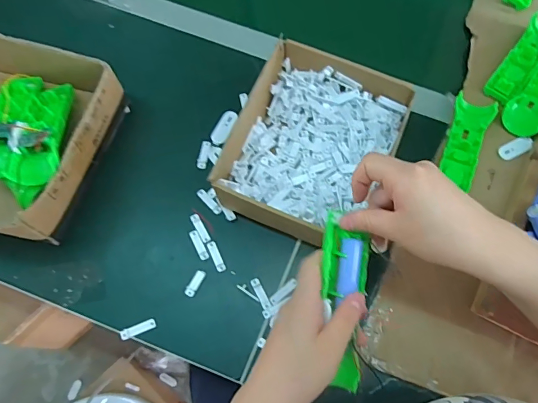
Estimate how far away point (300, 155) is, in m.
0.47
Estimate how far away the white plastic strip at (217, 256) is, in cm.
48.5
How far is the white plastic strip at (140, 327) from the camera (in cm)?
45.7
